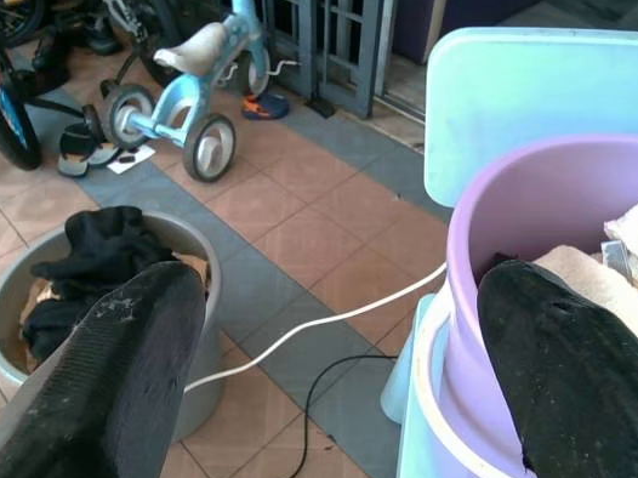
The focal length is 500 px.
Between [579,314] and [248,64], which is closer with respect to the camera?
[579,314]

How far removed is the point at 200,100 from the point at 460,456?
3.586 feet

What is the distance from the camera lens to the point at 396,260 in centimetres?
106.9

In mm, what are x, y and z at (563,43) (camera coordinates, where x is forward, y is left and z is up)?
(437, -213, 171)

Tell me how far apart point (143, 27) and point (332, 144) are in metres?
0.623

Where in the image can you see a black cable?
(306, 417)

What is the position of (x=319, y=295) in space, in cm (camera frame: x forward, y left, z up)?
(101.1, -0.1, -11.7)

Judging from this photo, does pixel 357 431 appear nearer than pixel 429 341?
No

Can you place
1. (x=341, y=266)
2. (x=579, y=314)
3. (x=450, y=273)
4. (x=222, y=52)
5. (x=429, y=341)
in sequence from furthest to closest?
1. (x=222, y=52)
2. (x=341, y=266)
3. (x=429, y=341)
4. (x=450, y=273)
5. (x=579, y=314)

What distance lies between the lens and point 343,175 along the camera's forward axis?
124.4 centimetres

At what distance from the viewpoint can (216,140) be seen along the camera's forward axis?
3.883 ft

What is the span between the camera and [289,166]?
1266 mm

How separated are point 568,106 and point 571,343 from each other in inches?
18.16

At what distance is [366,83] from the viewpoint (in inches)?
52.33

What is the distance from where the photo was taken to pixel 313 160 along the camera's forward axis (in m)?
1.280

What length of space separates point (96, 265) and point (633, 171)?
599 millimetres

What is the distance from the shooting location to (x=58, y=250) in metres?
0.737

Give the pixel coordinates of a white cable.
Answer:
(319, 322)

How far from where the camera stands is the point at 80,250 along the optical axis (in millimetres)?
709
